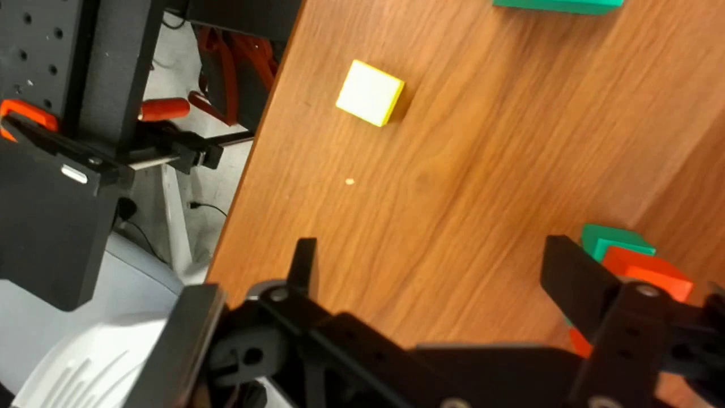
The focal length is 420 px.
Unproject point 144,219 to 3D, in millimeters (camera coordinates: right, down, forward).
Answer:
(-695, 45, 1322)

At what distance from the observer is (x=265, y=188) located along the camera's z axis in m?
0.308

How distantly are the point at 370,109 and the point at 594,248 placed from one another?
0.158m

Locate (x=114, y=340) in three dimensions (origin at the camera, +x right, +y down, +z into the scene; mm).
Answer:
(-362, 197, 606)

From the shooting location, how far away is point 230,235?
32.7 centimetres

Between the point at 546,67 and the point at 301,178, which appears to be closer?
the point at 546,67

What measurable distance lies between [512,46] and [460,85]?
0.123ft

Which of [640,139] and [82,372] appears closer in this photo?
[640,139]

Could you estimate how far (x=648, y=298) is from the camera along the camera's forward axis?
11.2cm

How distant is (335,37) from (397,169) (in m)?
0.095

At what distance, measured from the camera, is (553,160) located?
26.5cm

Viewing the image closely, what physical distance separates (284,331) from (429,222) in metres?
0.201

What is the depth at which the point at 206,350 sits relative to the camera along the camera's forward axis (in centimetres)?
9.3

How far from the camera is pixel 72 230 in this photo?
1.098ft

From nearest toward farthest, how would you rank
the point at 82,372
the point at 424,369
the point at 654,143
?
the point at 424,369, the point at 654,143, the point at 82,372

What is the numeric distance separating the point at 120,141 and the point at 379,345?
11.51 inches

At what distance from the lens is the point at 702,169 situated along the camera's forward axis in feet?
0.816

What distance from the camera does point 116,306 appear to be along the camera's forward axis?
0.704 m

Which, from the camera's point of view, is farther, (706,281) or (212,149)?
(212,149)

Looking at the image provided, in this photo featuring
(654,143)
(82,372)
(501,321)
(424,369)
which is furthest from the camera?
(82,372)

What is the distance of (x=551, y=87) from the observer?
253 millimetres

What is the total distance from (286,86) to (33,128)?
0.182 meters

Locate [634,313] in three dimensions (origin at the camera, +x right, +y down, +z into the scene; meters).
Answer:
(0.064, 0.026, 0.099)
